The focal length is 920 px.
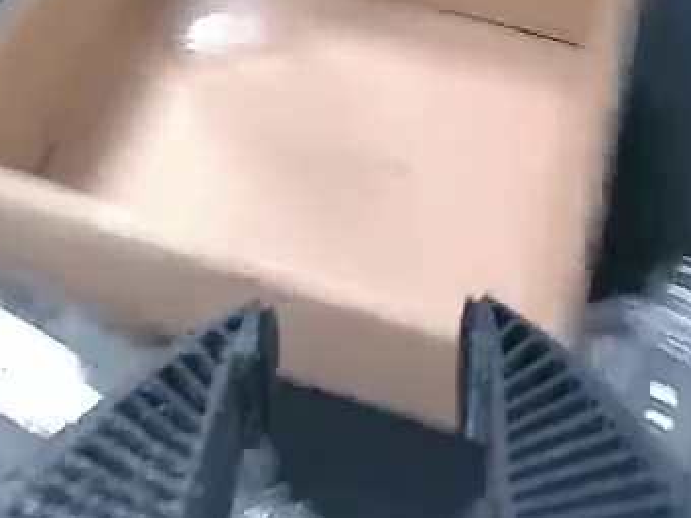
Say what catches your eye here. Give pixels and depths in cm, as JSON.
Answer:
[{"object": "box", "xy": [320, 153], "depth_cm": 27.5}]

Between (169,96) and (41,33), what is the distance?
0.045m

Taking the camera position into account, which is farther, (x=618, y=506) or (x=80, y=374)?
(x=80, y=374)

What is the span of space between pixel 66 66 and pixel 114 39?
0.090 feet

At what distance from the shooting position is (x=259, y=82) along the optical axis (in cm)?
28.6

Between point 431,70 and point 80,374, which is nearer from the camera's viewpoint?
point 80,374

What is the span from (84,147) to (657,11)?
19.8 cm

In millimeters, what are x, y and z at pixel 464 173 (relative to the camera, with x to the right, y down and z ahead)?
(35, -25, 273)

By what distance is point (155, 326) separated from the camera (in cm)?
23.9

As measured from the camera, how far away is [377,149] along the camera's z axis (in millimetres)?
276

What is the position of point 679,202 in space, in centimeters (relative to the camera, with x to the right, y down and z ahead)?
(10.0, -1.7, 27.6)

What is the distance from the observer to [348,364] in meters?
0.228

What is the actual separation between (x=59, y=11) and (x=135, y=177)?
52 mm

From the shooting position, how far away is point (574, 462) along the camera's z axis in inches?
3.78

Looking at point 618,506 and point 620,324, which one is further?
point 620,324

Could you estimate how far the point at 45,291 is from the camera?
9.32 inches

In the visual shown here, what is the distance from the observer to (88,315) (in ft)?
0.769

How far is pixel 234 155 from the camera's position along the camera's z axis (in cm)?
27.4
